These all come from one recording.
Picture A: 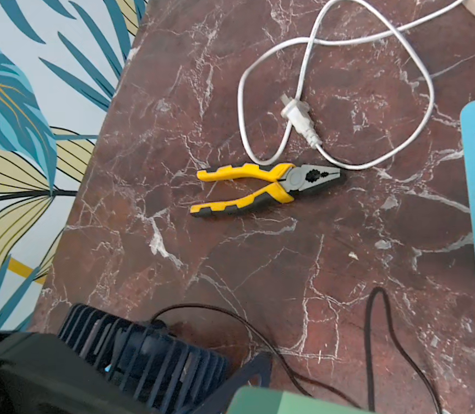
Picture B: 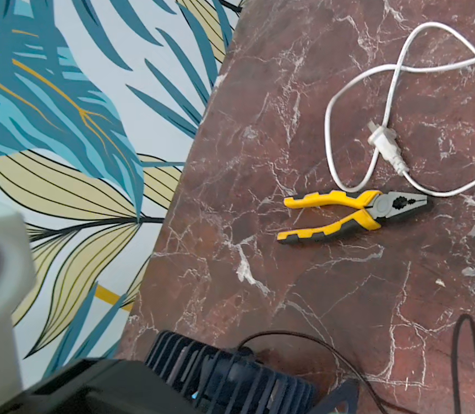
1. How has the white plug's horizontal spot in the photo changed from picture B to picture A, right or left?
Left.
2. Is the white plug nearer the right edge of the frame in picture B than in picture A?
Yes.
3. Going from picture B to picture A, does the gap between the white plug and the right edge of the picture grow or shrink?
Grow.
